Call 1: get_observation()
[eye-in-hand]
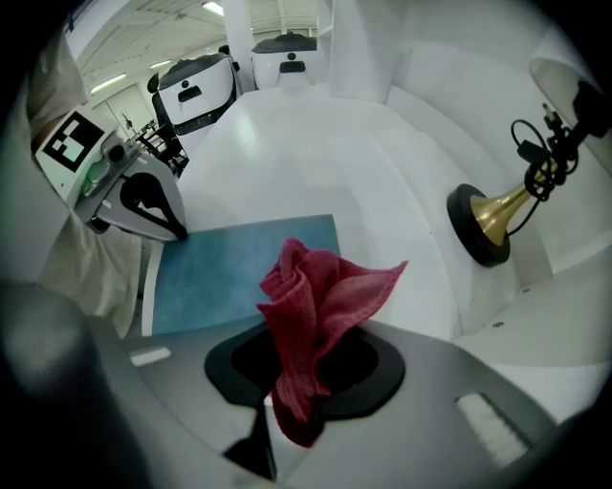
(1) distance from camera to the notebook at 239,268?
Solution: around 13.3 centimeters
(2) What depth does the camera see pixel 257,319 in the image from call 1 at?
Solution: around 8.3 centimeters
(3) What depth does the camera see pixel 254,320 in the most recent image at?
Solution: around 8.2 centimeters
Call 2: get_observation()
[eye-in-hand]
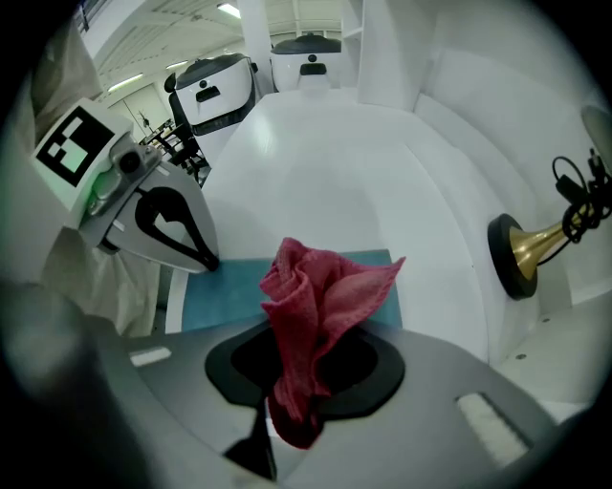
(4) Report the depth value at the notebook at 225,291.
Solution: around 12.7 centimeters
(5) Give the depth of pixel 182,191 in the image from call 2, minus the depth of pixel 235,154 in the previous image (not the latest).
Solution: -12.2 centimeters
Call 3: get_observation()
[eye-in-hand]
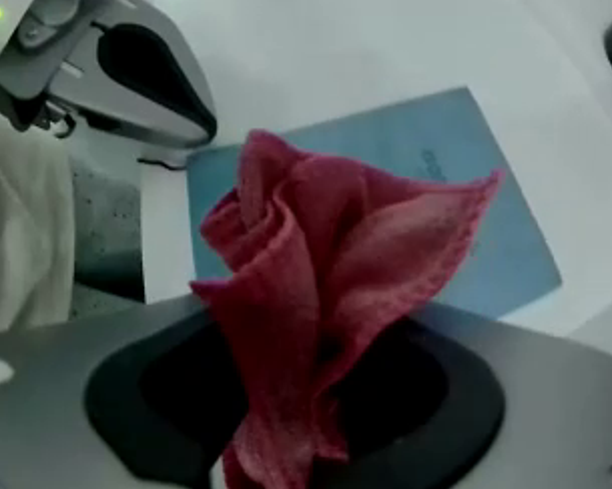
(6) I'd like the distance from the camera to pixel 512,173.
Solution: around 18.0 centimeters
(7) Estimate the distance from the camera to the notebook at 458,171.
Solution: around 18.0 centimeters
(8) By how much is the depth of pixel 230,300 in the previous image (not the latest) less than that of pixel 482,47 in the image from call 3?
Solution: 7.7 centimeters
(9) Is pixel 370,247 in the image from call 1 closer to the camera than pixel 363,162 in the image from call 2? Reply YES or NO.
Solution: YES
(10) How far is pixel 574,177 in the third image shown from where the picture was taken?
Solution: around 18.0 centimeters
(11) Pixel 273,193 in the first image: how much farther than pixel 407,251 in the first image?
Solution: around 3.5 centimeters
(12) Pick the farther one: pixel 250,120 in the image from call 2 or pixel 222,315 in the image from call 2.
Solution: pixel 250,120 in the image from call 2
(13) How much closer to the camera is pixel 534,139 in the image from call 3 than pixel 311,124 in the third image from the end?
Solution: 8.1 centimeters
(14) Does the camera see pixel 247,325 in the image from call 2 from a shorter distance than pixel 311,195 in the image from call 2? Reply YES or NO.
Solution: YES
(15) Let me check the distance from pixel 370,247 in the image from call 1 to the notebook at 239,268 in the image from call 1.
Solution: around 13.7 centimeters
